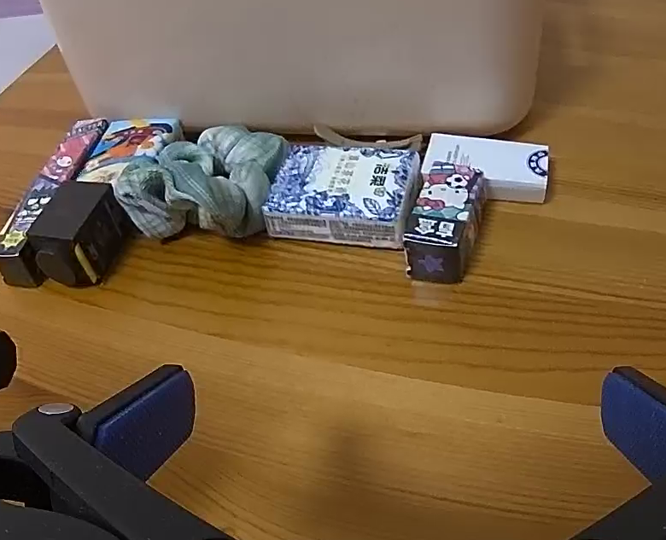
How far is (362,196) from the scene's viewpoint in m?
0.28

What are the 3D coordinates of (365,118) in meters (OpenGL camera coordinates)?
(0.017, 0.079, -0.327)

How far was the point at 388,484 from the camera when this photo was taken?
8.47 inches

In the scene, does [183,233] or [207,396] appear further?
[183,233]

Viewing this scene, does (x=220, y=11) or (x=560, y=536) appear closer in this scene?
(x=560, y=536)

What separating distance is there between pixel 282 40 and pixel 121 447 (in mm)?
241

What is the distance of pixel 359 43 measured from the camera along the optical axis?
0.29 m

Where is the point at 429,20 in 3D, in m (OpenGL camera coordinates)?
(0.042, 0.114, -0.274)

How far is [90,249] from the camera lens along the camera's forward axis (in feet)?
0.96

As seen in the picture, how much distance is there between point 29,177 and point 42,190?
0.07m

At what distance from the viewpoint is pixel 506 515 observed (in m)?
0.20

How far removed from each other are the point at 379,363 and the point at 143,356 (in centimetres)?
10.3

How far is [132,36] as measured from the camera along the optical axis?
31.2 centimetres

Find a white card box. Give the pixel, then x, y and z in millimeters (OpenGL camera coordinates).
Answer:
(491, 167), at (75, 49, -295)

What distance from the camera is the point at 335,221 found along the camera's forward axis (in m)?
0.28

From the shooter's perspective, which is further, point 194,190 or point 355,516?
point 194,190

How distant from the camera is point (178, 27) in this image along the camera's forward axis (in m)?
0.30

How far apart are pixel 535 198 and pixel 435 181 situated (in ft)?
0.17
